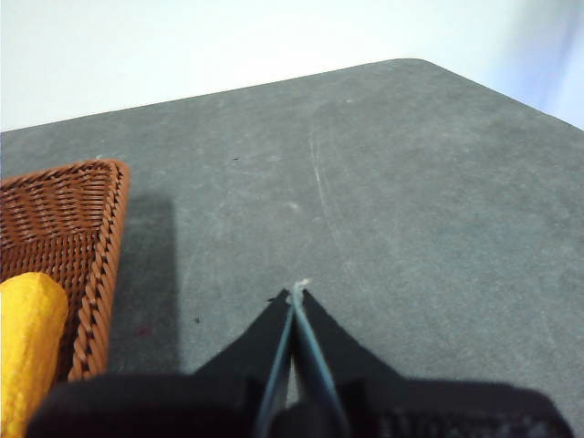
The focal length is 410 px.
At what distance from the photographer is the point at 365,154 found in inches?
18.18

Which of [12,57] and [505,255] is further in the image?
[12,57]

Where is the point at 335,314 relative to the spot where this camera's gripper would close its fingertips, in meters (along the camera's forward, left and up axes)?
(0.142, -0.024, -0.039)

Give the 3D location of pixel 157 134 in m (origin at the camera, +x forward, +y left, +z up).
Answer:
(0.580, 0.199, 0.117)

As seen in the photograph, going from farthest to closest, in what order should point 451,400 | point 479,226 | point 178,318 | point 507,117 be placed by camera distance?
1. point 507,117
2. point 479,226
3. point 178,318
4. point 451,400

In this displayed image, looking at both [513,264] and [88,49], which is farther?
[88,49]

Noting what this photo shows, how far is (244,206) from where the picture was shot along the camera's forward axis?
0.40 meters

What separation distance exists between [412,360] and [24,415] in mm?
204

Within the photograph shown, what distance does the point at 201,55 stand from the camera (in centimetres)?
67.2

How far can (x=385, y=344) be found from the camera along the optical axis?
252mm

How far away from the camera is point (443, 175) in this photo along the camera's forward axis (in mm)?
406

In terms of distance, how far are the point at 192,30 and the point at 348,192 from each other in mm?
425

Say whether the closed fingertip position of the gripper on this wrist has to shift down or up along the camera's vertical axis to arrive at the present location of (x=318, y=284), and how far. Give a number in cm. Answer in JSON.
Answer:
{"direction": "down", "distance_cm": 2.3}

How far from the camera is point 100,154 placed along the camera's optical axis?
0.54 metres

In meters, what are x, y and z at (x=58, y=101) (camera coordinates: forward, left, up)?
(0.661, 0.384, 0.186)

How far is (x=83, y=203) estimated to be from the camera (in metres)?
0.37

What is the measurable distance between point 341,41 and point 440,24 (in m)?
0.18

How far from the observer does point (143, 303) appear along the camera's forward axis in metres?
0.30

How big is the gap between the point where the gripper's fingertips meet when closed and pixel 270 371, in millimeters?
53

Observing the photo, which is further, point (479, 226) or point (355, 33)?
point (355, 33)

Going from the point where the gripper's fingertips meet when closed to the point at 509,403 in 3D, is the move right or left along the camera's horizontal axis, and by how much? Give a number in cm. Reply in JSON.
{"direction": "right", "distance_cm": 2.8}

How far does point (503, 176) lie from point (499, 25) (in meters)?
0.48

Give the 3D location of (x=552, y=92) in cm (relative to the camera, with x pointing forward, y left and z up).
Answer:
(80.9, -49.6, 24.5)

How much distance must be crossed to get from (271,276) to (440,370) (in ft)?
0.44

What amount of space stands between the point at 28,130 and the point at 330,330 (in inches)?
28.83

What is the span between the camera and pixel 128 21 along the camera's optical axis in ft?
2.04

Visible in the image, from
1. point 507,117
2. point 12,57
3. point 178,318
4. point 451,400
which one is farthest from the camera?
point 12,57
